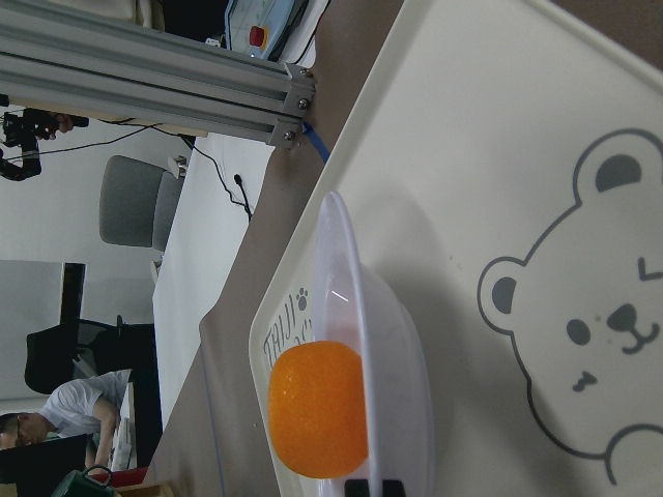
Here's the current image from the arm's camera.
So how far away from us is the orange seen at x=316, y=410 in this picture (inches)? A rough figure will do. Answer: 8 inches.
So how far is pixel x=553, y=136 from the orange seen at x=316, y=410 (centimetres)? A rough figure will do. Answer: 15 centimetres.
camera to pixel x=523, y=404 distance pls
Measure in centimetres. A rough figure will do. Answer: 21 centimetres.
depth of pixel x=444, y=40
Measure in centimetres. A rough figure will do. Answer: 27 centimetres.
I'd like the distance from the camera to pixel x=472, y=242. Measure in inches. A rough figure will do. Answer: 10 inches.
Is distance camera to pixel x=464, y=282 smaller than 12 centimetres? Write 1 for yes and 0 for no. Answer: 0
